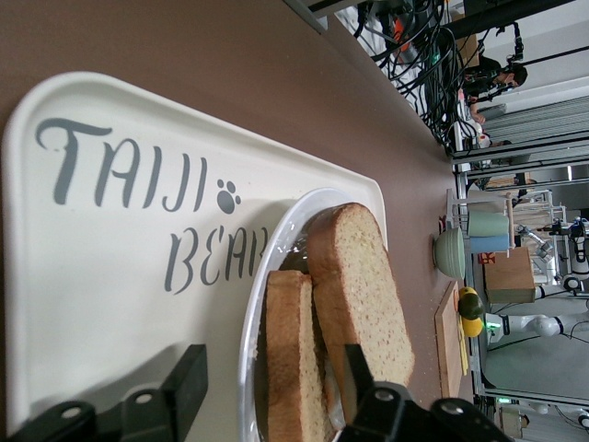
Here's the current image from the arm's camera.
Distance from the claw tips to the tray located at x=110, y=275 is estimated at 8.0 cm.
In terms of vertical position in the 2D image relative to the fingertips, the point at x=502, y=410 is further down.
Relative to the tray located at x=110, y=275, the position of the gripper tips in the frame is lower.
